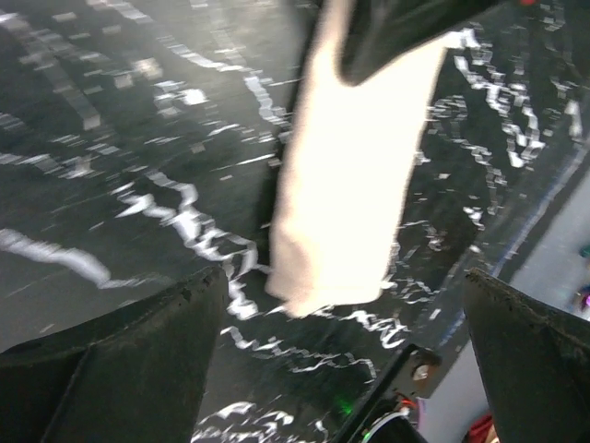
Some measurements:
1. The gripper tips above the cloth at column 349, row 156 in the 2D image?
no
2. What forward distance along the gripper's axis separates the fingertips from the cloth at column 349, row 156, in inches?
3.4 inches
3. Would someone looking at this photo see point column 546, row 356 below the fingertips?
yes
